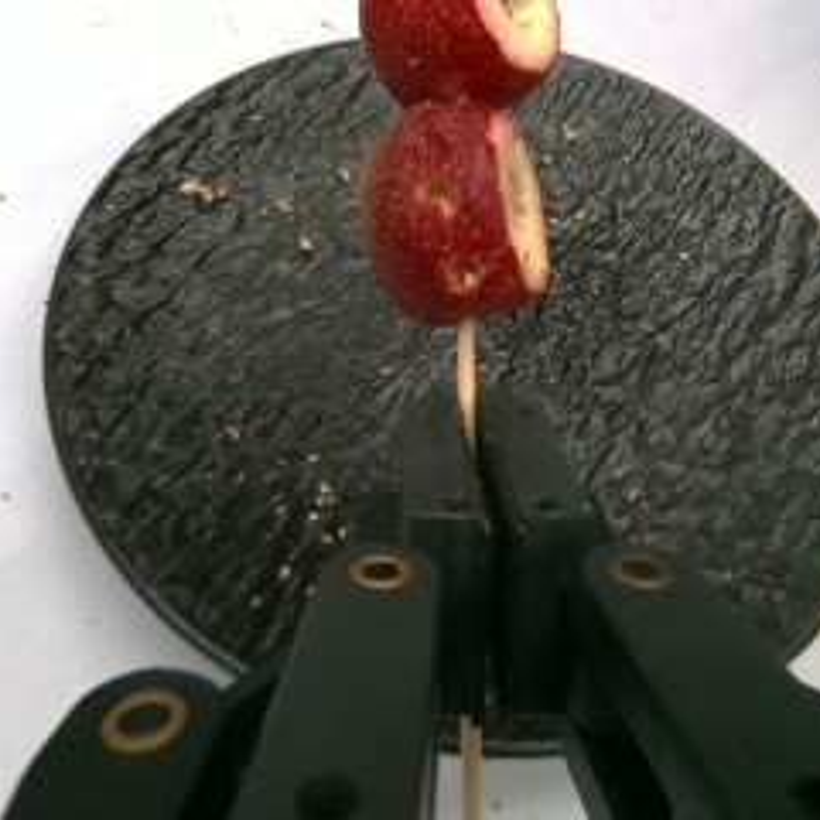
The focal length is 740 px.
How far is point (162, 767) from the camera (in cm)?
5.3
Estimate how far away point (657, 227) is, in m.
0.217
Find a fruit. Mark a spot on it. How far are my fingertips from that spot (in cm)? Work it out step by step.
Where the fingertips would meet: at (457, 453), depth ~ 11.2 cm
Fruit: at (456, 49), depth ~ 9.2 cm
Forward = object depth - fingertip depth = 9.2 - 11.2 = -2.0 cm
Right of the fingertips ~ -0.2 cm
Down from the fingertips ~ -5.2 cm
Straight-line distance = sqrt(forward**2 + right**2 + down**2) = sqrt((-2.0)**2 + (-0.2)**2 + (-5.2)**2) = 5.6 cm
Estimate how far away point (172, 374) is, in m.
0.177
